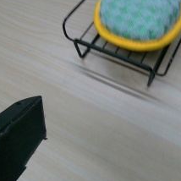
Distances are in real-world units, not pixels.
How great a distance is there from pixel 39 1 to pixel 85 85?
20.3cm

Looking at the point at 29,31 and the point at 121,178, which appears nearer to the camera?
the point at 121,178

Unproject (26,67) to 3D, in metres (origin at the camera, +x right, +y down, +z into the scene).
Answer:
(-0.093, -0.035, 0.289)

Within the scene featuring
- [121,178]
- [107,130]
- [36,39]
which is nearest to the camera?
[121,178]

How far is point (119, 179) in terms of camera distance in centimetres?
19.8

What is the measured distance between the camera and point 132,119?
0.734 feet

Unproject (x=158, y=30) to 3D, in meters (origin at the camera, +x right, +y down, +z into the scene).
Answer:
(0.078, -0.069, 0.200)

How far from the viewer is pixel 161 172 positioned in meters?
0.192

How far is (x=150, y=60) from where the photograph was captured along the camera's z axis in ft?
0.842

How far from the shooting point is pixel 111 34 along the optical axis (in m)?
0.222

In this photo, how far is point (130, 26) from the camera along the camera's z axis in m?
0.209

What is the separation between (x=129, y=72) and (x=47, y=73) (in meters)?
0.118

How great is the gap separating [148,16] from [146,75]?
0.255 ft

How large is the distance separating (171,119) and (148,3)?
0.145 m

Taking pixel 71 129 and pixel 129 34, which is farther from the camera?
pixel 71 129

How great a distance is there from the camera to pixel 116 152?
0.689 feet

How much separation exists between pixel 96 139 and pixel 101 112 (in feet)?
0.113

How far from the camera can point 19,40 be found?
12.48 inches

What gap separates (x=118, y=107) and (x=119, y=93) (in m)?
0.021

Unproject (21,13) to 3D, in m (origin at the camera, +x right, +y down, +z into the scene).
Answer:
(-0.120, -0.138, 0.346)

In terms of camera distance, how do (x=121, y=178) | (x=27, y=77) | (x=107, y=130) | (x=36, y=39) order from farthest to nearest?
(x=36, y=39) → (x=27, y=77) → (x=107, y=130) → (x=121, y=178)

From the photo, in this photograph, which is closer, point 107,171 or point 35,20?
point 107,171

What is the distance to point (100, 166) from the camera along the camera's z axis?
0.207 meters
